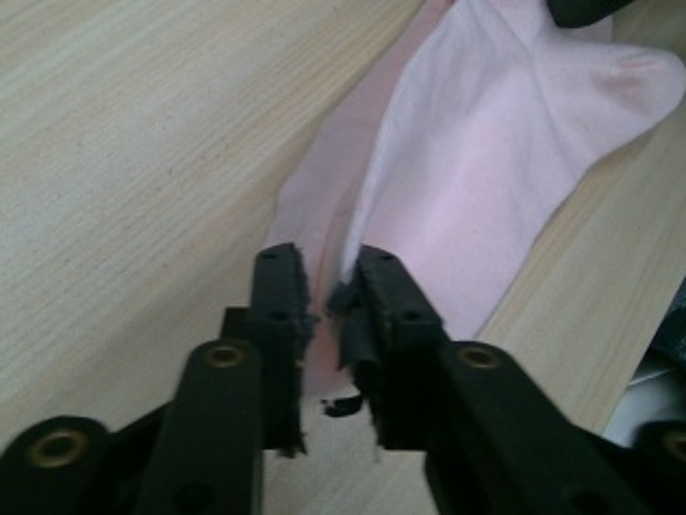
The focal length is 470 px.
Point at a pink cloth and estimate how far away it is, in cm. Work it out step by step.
Location: (498, 101)
Edges: (369, 74), (542, 226)
Size in pixels = √((542 − 369)² + (226 − 74)²) = 230 px
Physical size ≈ 8.1 cm
Depth = focal length × physical size ÷ size in pixels = 470 × 8.1 ÷ 230 = 16.6 cm
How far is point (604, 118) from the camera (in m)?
0.179
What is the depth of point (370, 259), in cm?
9.9
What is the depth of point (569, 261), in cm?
16.7
